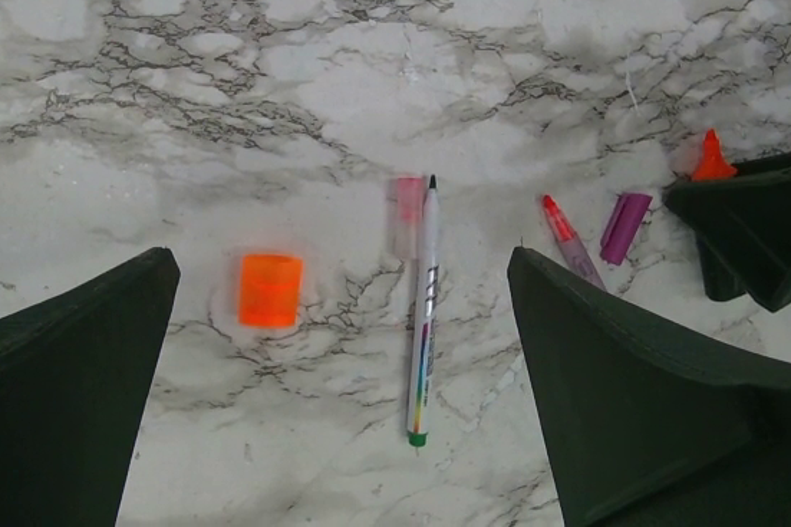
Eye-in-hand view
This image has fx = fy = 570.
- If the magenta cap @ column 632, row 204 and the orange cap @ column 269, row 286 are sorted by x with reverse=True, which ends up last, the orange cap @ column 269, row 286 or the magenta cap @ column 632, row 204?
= the orange cap
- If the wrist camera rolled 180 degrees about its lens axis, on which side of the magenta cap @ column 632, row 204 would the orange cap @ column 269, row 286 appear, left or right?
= right
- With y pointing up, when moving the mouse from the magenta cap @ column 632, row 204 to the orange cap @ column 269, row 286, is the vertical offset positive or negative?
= negative
